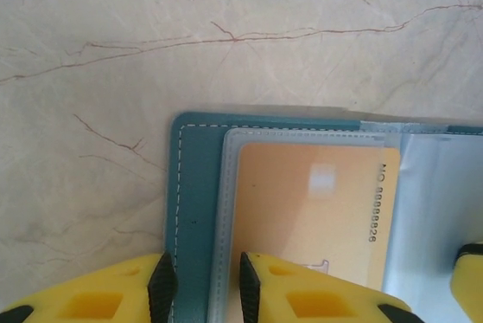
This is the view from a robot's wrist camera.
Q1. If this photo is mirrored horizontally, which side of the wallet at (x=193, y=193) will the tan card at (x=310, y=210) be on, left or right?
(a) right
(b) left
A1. (b)

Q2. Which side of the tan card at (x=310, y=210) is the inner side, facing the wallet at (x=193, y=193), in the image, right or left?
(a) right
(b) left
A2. (b)

